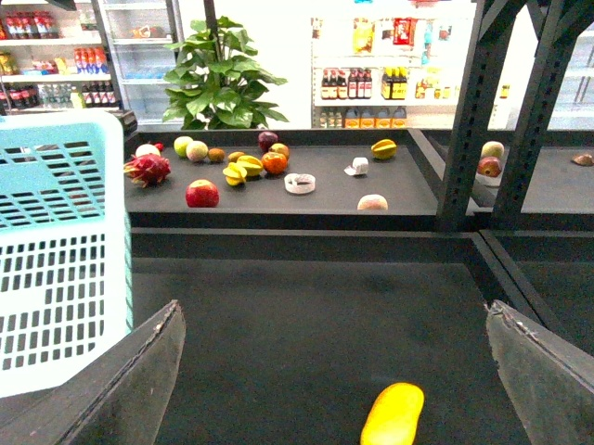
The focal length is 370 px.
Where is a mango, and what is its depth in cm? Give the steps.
Pixel: (393, 415)
Endpoints: (371, 410), (418, 422)
Apparent size = sqrt((418 - 371)^2 + (422 - 410)^2) = 49 px
True size: about 6.3 cm
Distance from the camera = focal length * true size / apparent size = 370 * 6.3 / 49 = 47.6 cm
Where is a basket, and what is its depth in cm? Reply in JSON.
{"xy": [56, 259], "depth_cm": 47.0}
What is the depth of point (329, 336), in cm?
65.2
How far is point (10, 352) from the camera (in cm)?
43.0
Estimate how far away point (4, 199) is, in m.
0.436
